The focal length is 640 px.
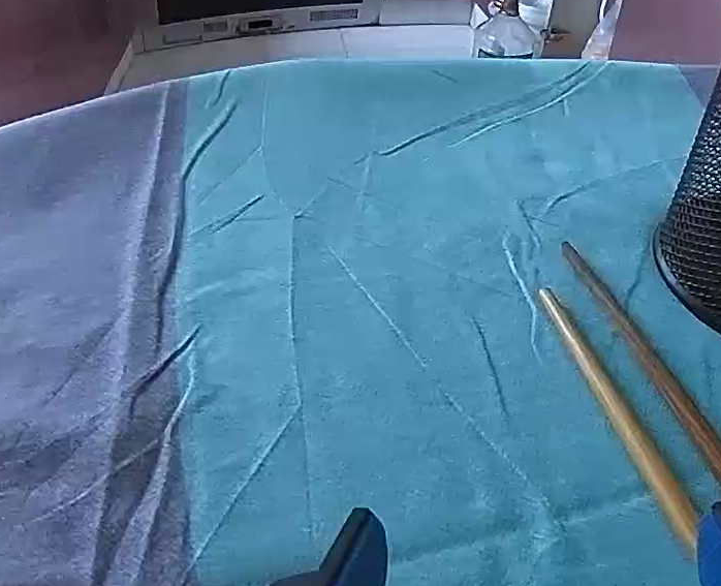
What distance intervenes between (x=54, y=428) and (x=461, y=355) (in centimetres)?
11.6

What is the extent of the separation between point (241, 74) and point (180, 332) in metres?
0.143

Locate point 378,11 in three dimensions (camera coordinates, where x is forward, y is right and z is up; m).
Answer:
(2.214, 0.015, 1.039)

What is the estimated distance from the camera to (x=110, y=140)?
9.80 inches

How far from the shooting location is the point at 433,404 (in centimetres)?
16.0

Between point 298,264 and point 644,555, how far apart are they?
13.0 cm

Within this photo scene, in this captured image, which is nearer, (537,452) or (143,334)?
(537,452)

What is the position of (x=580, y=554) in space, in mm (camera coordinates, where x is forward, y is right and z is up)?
(128, 47, -59)

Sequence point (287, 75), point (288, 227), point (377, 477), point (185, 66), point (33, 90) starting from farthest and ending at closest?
point (185, 66)
point (33, 90)
point (287, 75)
point (288, 227)
point (377, 477)

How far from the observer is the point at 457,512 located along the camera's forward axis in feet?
0.455

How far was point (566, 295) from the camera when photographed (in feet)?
0.619

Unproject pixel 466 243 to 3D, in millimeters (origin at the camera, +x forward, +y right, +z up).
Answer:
(207, 34, 16)

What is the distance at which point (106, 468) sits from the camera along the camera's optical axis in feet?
0.488

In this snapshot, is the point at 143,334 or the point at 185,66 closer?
the point at 143,334

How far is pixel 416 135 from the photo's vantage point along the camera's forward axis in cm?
25.3

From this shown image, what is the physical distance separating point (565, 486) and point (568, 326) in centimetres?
5.3

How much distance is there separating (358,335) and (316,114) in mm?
119

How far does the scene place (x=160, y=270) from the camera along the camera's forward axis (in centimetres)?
20.0

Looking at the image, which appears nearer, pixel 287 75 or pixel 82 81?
pixel 287 75

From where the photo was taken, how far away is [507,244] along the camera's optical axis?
0.676ft

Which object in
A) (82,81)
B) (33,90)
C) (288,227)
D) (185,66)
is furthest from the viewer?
(185,66)

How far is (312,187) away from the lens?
0.745 feet

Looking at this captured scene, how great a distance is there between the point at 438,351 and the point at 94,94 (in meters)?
1.815
